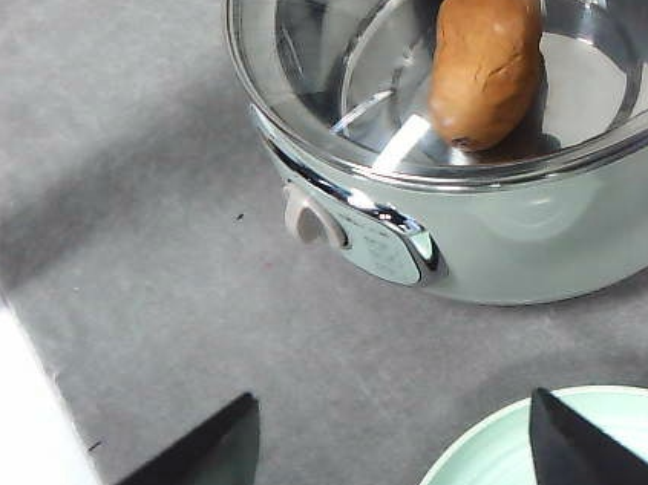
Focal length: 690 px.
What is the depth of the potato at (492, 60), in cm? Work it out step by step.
Actual size ≈ 5.2 cm
Edges: (435, 54), (541, 65)
Size in pixels = sqrt((541 - 435)^2 + (65 - 54)^2) = 107 px
Distance = focal length * actual size / size in pixels = 690 * 5.2 / 107 = 33.5 cm
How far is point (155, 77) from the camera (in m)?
0.516
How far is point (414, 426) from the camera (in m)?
0.358
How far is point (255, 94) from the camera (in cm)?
30.2
